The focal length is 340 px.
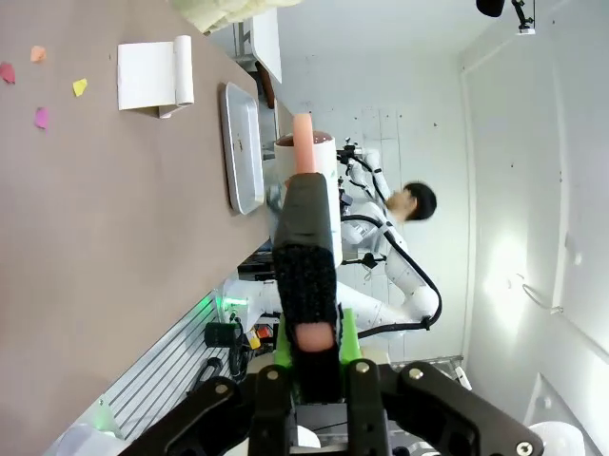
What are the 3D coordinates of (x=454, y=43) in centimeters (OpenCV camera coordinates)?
(152.7, -216.1, 300.2)

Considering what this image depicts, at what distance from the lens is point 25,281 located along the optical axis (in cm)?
25.0

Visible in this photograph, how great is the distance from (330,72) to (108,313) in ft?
13.978

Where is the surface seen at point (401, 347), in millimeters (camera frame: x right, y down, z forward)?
(1224, 1379, 4425)

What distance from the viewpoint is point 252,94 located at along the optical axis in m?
1.109

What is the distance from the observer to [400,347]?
4.425m

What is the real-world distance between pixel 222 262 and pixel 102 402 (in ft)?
1.390

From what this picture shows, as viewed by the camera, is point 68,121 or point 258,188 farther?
point 258,188

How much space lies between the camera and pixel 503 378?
2842mm

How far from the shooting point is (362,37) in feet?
10.602

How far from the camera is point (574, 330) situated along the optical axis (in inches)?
67.24

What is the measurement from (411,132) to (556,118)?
2.224 metres

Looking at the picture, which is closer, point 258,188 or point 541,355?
point 258,188

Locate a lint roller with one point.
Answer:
[306,161]

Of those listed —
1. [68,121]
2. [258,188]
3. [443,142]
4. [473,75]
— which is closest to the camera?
[68,121]

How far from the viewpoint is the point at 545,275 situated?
2135 mm

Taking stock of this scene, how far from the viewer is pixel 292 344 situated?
111 millimetres

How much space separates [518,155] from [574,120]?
91.2 centimetres
